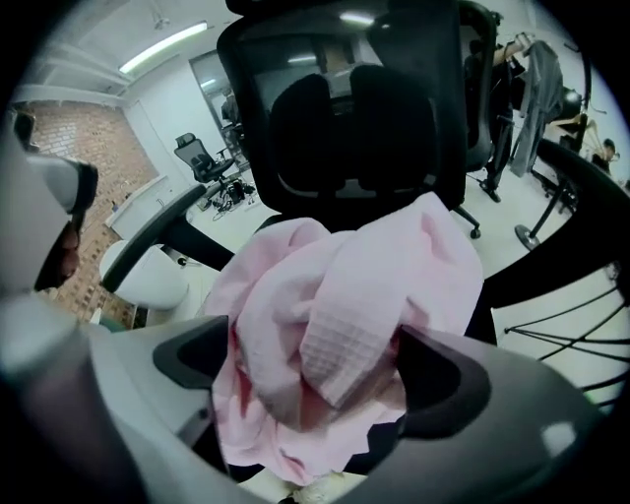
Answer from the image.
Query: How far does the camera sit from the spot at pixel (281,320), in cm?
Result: around 6.7 centimetres
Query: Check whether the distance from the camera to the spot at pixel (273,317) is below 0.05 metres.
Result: nope
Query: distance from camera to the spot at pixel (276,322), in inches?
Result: around 2.6 inches
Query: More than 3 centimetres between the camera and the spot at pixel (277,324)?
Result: yep
